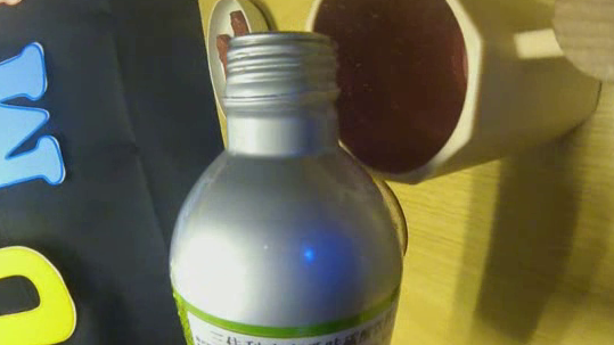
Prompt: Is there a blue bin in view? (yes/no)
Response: no

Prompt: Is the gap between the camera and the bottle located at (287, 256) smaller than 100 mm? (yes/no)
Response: yes

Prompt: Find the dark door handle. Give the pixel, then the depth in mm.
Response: This photo doesn't show any dark door handle.

